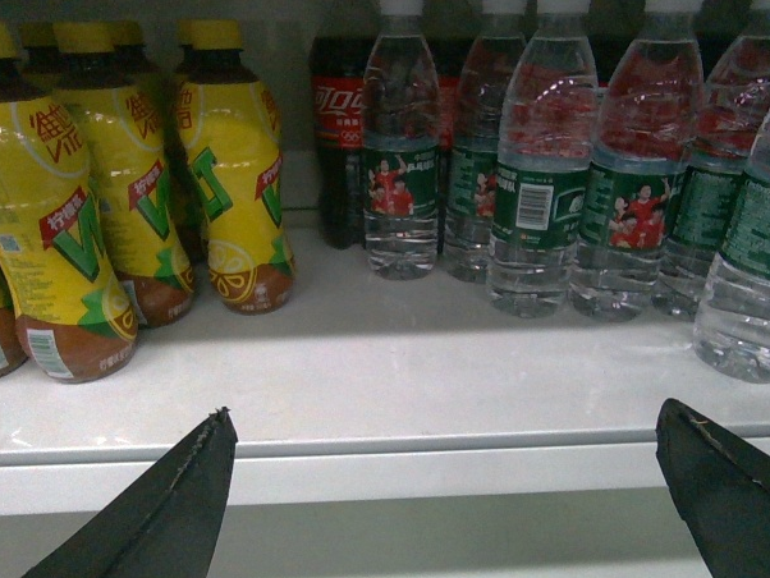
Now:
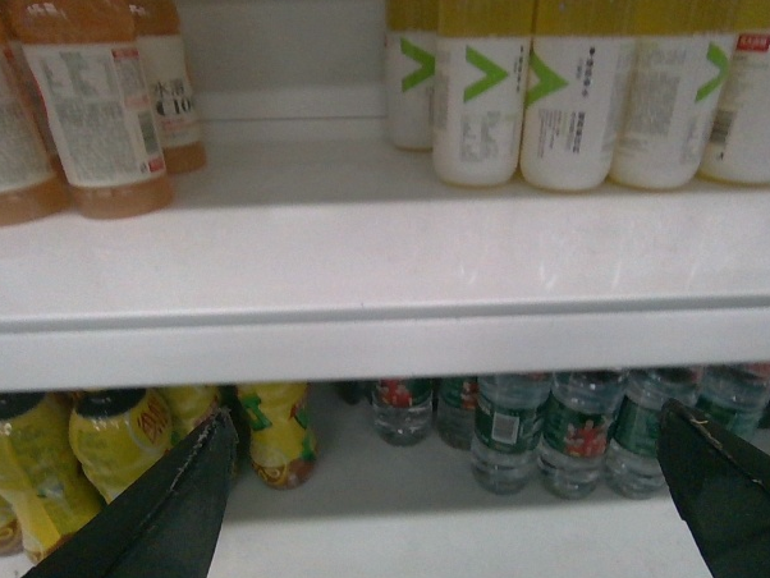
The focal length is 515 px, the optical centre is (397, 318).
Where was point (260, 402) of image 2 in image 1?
[215, 163]
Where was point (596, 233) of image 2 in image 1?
out of view
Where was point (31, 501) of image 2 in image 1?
out of view
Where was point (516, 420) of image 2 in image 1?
[549, 191]
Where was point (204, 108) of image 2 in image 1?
out of view
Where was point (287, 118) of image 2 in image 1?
out of view
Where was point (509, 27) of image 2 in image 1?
out of view
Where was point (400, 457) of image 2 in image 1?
[399, 290]
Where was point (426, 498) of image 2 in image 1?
[431, 322]
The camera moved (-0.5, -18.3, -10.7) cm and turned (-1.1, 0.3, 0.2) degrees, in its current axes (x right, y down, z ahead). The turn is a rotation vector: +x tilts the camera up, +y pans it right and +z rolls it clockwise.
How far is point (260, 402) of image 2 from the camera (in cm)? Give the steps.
Same point in image 1: (215, 163)
Lens distortion: small
Corrected for the turn = (215, 163) rotated by (1.1, -0.3, -0.2) degrees = (210, 152)
Parallax in y = 152 - 402 = -250 px
Pixels from centre = 152 - 318 = -166 px
Depth = (focal length * move down - pixels from centre * move ahead) / parallax = (515 * (-18.3) - (-166) * (-10.7)) / (-250) = (-9424.5 - 1776.2) / (-250) = -11200.7 / (-250) = 44.8 cm
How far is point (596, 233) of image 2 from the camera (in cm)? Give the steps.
Same point in image 1: out of view, so can't triangulate
Depth by eye: about 31.3 cm
